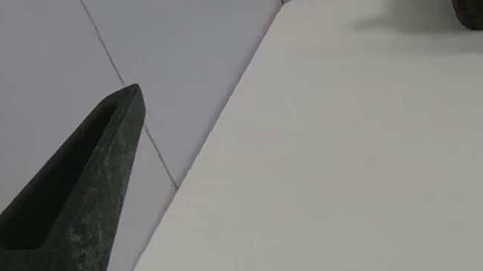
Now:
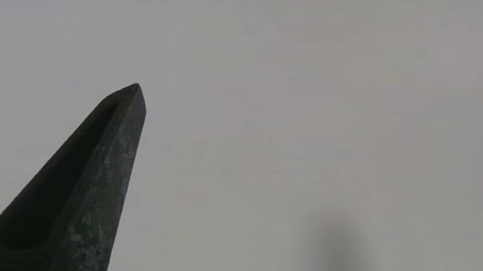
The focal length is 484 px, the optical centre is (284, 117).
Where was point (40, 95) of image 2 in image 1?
[274, 194]
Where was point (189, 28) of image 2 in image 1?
[372, 145]
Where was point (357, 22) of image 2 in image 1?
out of view
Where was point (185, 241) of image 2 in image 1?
out of view
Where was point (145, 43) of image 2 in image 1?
[341, 157]
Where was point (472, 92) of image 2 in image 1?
out of view
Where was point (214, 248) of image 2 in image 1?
out of view
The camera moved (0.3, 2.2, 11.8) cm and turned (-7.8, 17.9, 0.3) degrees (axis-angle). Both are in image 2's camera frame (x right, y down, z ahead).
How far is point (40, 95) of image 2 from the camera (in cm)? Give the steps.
In image 1: (274, 194)
Lens distortion: small
Corrected for the turn = (274, 194) rotated by (7.8, -17.9, -0.3) degrees = (118, 130)
Parallax in x = 118 - 40 = 78 px
Pixels from centre = 118 - 284 = -166 px
Depth = (focal length × move right - pixels from centre × move ahead) / parallax = (484 × 0.3 - (-166) × 11.8) / 78 = (145.2 - (-1958.8)) / 78 = 2104 / 78 = 27.0 cm
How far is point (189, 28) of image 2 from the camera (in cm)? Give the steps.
In image 1: (372, 145)
Lens distortion: small
Corrected for the turn = (372, 145) rotated by (7.8, -17.9, -0.3) degrees = (219, 78)
Parallax in y = 78 - 28 = 50 px
Pixels from centre = 78 - 117 = -39 px
Depth = (focal length × move down - pixels from centre × move ahead) / parallax = (484 × 2.2 - (-39) × 11.8) / 50 = (1064.8 - (-460.2)) / 50 = 1525 / 50 = 30.5 cm
